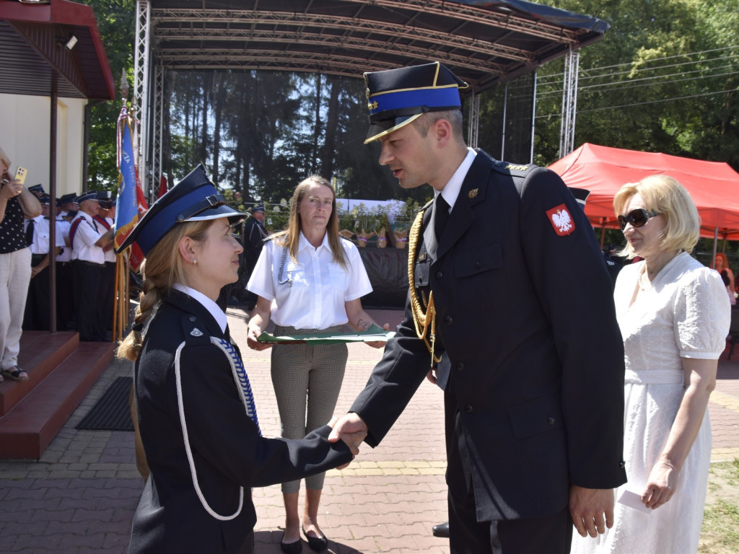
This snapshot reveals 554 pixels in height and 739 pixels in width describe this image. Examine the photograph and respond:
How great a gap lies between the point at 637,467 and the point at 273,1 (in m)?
14.4

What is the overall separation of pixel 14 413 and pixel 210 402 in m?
4.07

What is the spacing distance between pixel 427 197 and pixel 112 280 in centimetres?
1257

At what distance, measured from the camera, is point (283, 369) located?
3.62 metres

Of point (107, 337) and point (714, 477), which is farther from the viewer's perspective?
point (107, 337)

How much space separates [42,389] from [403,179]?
4.91m

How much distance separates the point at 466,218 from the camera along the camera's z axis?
199cm

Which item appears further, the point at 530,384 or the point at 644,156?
the point at 644,156

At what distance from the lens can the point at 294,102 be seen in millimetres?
19594

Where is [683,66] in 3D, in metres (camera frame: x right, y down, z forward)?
(13.42, -8.98, 27.06)

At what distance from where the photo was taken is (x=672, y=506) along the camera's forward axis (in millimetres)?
2666

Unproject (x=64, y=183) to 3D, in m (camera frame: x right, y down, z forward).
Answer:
(-7.40, -2.27, 15.38)

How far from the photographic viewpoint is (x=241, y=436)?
1820 millimetres

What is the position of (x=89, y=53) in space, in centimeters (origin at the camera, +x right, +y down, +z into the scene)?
(-309, -247, 700)

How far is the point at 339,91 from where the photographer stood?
65.1ft

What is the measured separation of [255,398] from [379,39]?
12.9 meters

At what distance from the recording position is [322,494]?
4406 mm

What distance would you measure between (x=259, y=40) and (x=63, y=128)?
5294 millimetres

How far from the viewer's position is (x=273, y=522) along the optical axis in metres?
3.94

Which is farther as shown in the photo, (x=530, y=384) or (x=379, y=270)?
(x=379, y=270)

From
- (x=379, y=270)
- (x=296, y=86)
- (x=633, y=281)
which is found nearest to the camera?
(x=633, y=281)

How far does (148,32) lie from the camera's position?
1346cm

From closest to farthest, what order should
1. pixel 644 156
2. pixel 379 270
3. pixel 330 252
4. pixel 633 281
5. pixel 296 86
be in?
pixel 633 281 < pixel 330 252 < pixel 644 156 < pixel 379 270 < pixel 296 86
